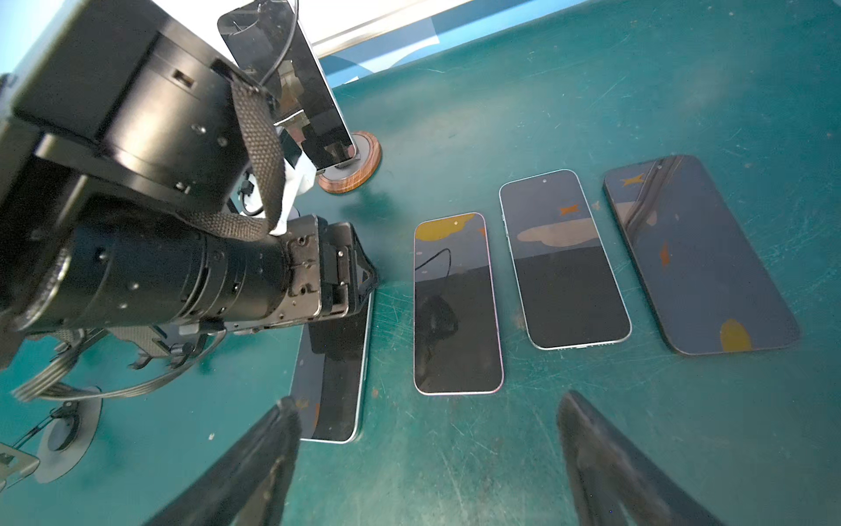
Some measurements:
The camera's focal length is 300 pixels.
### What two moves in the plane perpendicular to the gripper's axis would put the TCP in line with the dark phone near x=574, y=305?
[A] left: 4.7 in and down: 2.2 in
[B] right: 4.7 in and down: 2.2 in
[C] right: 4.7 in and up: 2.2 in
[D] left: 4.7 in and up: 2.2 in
[B] right: 4.7 in and down: 2.2 in

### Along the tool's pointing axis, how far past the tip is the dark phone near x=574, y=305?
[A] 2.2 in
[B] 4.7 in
[B] 4.7 in

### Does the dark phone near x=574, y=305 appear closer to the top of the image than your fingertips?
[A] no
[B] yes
[B] yes

